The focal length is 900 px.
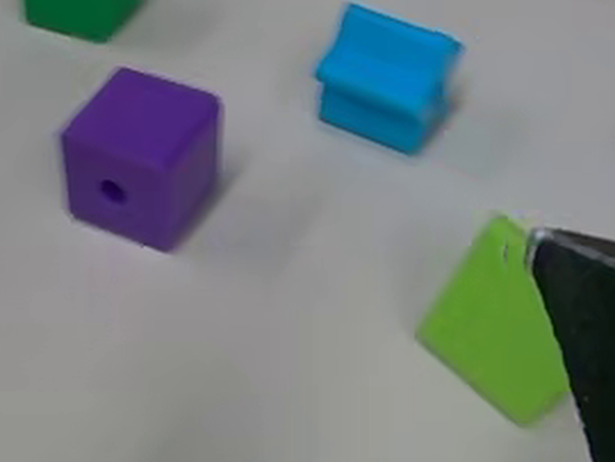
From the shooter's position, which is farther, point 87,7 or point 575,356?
point 87,7

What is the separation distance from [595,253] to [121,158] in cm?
12.4

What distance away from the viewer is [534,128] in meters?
0.264

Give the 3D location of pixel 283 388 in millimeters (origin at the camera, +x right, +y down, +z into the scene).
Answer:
(-6, 33, 190)

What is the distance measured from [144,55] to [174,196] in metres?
0.087

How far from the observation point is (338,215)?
9.05 inches

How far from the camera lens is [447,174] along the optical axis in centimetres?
24.6

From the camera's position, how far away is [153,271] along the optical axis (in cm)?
21.0

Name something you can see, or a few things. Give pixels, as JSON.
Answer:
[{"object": "lime green block", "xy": [497, 324]}]

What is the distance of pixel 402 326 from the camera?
0.206 m

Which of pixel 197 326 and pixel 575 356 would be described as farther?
pixel 197 326

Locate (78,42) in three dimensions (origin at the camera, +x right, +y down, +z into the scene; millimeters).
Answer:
(-73, -61, 277)

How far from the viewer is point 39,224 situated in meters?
0.218

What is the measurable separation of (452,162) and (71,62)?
0.117 meters

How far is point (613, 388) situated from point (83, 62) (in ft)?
0.697

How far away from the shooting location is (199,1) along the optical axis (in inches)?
11.80

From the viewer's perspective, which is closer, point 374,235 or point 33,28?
point 374,235

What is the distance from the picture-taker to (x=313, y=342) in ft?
0.656
